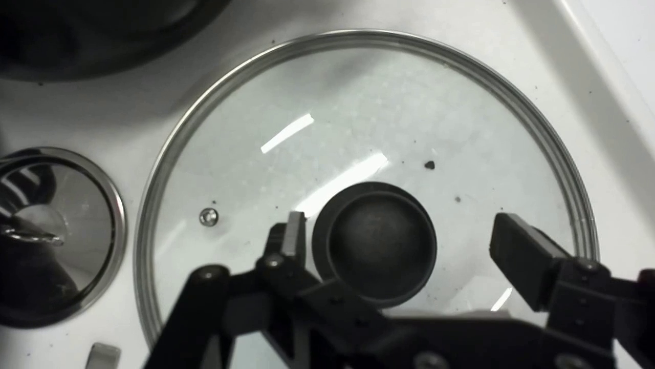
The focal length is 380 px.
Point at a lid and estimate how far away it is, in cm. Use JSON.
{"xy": [355, 106], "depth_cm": 23.3}
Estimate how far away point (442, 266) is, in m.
0.220
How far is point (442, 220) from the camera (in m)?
0.224
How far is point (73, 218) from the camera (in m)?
0.225
